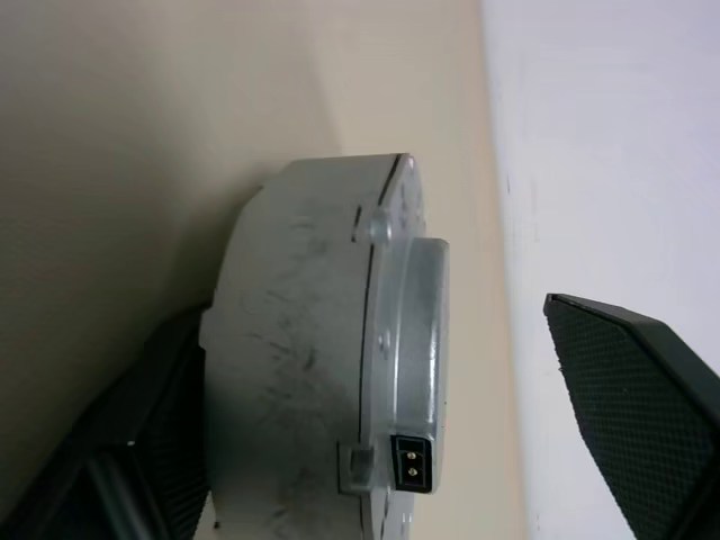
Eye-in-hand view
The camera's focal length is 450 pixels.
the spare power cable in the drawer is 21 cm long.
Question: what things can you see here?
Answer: a grey metal device, two black gripper fingers, a beige surface and a white surface

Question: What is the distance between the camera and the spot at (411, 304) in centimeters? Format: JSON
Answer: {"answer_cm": 7.7}

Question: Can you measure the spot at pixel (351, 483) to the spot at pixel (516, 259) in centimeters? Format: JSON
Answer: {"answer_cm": 45.2}

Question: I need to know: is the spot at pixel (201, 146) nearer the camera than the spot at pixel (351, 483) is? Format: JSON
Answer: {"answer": false}

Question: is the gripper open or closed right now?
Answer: it's open, with its two fingers spread apart.

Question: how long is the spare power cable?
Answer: 21 cm

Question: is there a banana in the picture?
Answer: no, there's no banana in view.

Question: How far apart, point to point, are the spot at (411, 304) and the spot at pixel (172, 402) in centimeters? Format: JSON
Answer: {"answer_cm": 4.0}

